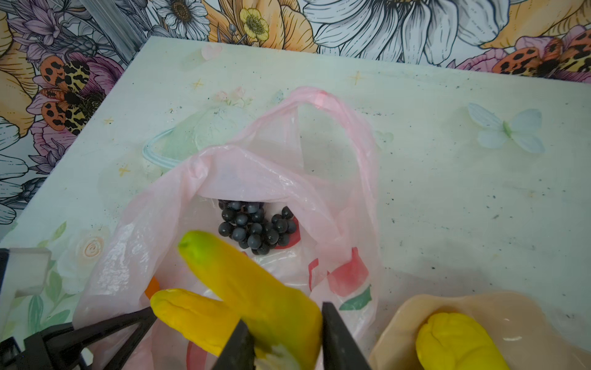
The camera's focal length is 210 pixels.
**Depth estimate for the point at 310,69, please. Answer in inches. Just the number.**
16.7

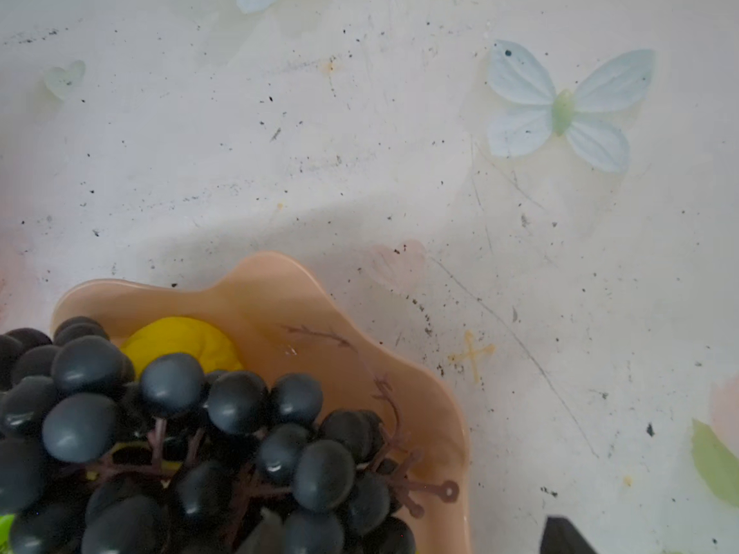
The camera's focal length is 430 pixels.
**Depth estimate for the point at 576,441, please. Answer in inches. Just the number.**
8.3

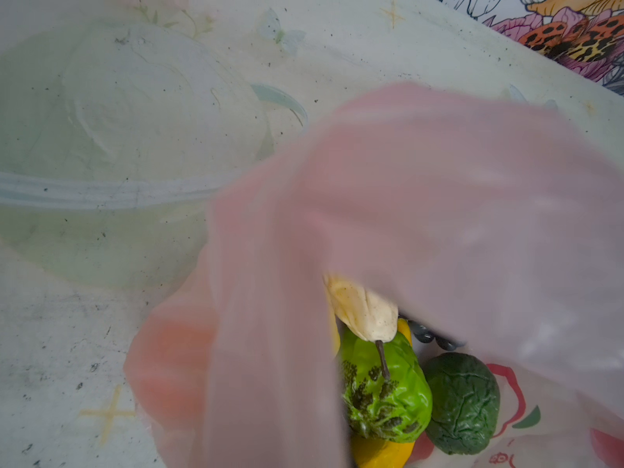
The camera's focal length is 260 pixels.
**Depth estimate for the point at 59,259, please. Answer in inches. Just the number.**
6.6

